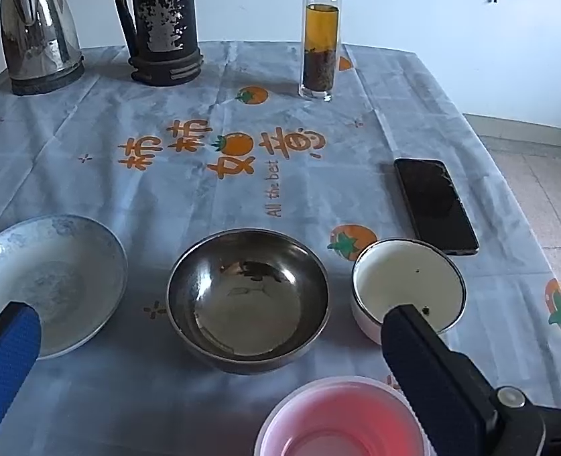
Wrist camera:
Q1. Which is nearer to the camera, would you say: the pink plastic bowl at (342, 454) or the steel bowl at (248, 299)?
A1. the pink plastic bowl

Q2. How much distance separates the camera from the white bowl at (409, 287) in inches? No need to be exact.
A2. 15 inches

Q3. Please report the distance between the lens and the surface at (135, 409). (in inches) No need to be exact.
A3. 11 inches

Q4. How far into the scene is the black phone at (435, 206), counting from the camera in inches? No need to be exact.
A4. 19 inches

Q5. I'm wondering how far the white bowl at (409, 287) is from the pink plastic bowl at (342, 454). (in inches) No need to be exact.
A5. 7 inches

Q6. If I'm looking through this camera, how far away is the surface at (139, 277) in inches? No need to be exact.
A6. 15 inches

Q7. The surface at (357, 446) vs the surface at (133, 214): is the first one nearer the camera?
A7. yes

